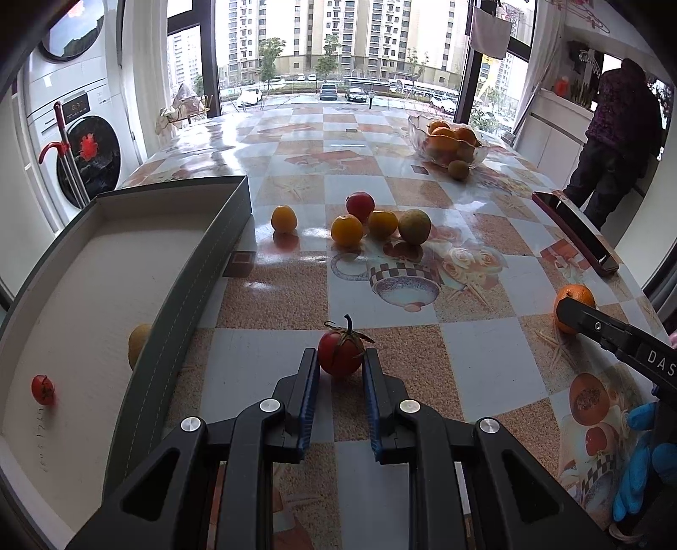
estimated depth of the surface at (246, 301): 15.2 centimetres.
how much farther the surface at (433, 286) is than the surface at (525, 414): 5.9 centimetres.
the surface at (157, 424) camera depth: 8.9 centimetres.
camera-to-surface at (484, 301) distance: 16.2 centimetres.
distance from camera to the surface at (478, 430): 6.1 centimetres.
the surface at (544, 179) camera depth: 36.0 centimetres.
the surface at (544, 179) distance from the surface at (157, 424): 61.9 centimetres.
